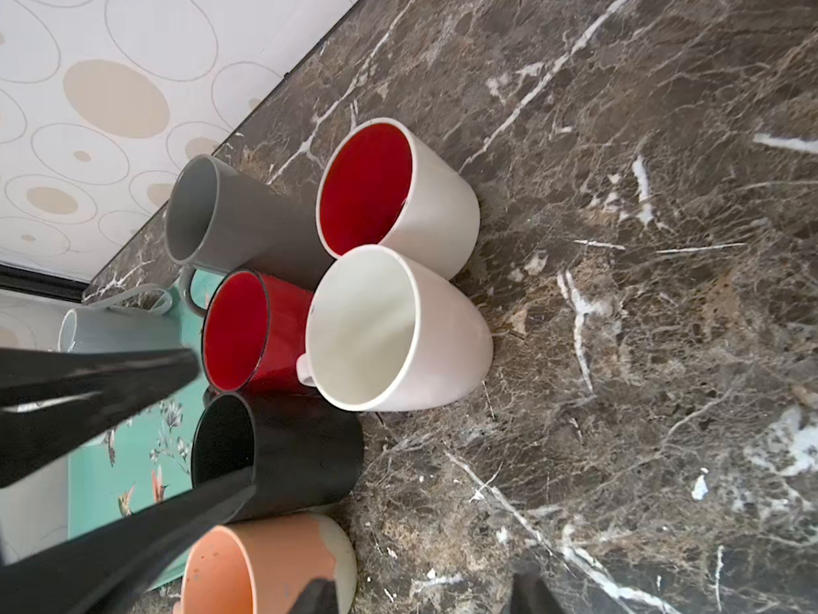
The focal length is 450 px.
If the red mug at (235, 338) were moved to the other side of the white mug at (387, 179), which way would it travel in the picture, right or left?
right

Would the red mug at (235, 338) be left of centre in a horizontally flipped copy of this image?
no

